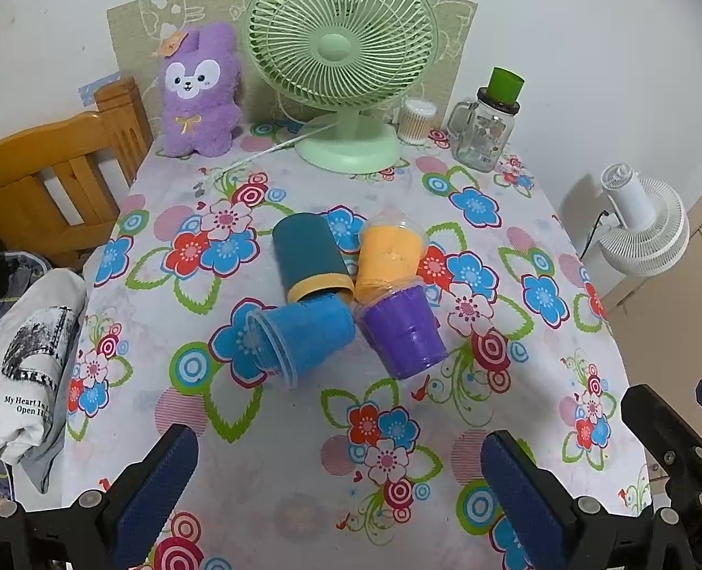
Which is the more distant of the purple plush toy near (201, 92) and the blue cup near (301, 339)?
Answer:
The farther one is the purple plush toy.
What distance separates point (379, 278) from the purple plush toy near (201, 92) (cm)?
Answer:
Estimated: 39.1 cm.
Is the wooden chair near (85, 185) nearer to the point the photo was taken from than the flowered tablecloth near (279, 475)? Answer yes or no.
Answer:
No
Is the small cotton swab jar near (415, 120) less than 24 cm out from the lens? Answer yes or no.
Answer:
No
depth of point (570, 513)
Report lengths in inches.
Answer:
It's 2.2 in away.
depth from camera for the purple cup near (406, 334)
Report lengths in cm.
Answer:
Approximately 29.3 cm.
